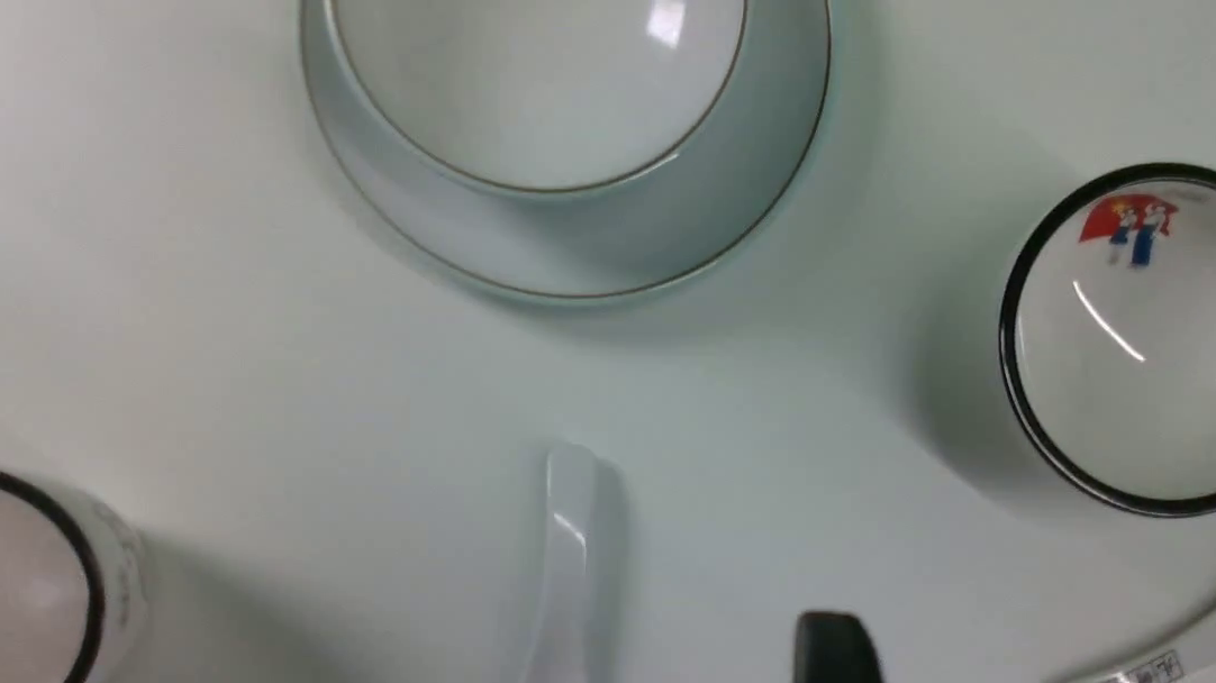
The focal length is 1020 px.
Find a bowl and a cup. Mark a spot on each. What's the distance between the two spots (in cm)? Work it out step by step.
Bowl: at (1169, 318), depth ≈ 36.8 cm
Cup: at (45, 588), depth ≈ 29.5 cm
Gap in the image plane ≈ 36.9 cm
Depth gap = 36.8 - 29.5 = 7.3 cm
Straight-line distance = sqrt(gap in the image plane^2 + depth gap^2) = sqrt(36.9^2 + 7.3^2) = 37.6 cm
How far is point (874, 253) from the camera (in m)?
0.378
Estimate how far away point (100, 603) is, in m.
0.277
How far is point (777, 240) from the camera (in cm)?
37.5
